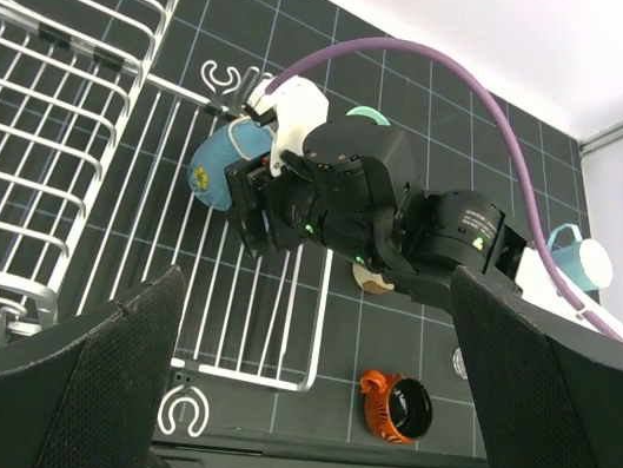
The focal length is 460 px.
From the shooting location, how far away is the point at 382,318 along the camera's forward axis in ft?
2.15

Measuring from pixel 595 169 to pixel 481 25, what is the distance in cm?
50.2

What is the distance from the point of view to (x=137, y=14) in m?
0.62

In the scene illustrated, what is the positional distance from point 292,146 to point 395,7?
586 millimetres

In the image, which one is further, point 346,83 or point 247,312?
point 346,83

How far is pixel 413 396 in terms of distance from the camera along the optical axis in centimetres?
59.5

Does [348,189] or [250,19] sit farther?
[250,19]

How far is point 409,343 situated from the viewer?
0.66 metres

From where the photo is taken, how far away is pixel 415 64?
0.86 metres

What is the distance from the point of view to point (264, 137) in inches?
18.69

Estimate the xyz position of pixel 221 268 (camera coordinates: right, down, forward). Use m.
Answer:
(-0.109, 0.041, 0.569)

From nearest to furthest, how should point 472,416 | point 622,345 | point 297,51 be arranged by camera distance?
point 622,345
point 472,416
point 297,51

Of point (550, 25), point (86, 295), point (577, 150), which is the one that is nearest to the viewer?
point (86, 295)

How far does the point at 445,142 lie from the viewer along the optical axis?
32.79 inches

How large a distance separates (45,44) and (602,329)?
0.63 metres

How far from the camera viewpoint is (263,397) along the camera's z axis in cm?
54.5

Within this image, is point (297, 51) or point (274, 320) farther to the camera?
point (297, 51)

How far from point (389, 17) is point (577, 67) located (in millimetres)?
396

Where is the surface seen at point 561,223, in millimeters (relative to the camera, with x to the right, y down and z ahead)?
(514, -22, 929)

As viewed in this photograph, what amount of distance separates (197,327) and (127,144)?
23.4cm

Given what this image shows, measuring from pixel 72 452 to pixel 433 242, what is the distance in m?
0.27

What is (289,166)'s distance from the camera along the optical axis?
1.251 feet

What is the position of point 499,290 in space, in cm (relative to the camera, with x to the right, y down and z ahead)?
(4.9, 1.5, 11.9)
